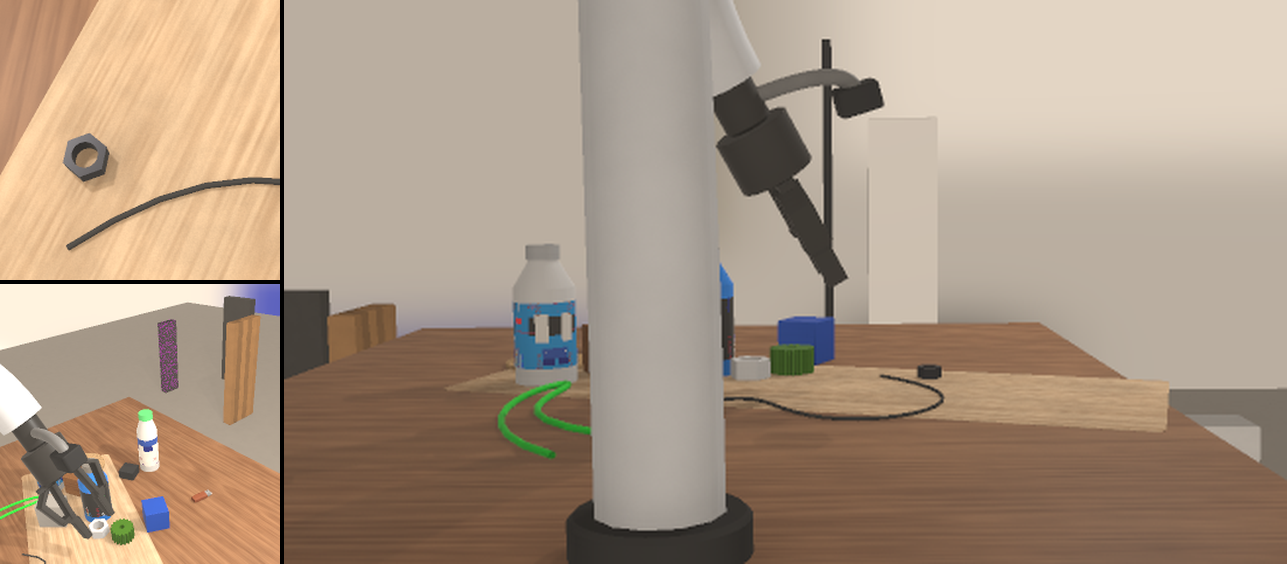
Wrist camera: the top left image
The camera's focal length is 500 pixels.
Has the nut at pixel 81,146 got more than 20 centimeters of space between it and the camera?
Yes.

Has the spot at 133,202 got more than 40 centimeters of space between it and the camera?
No.

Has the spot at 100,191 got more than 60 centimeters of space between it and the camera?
No.

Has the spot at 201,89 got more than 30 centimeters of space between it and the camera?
No.

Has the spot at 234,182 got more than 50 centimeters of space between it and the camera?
No.

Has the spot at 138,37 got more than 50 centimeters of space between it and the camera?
No.

